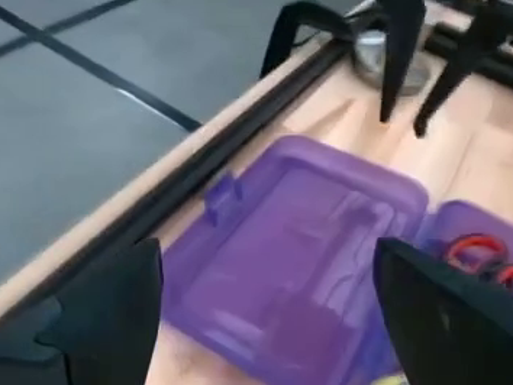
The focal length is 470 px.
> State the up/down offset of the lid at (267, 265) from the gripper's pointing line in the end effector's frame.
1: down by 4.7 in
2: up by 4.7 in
1
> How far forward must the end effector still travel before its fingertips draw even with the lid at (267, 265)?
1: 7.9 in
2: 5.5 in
1
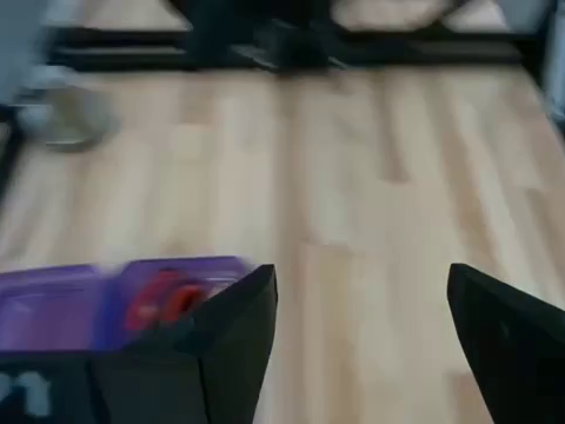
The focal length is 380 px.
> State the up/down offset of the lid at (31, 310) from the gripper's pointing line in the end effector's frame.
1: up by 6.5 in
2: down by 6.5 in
2
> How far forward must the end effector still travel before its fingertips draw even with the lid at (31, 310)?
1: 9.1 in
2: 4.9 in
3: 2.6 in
1
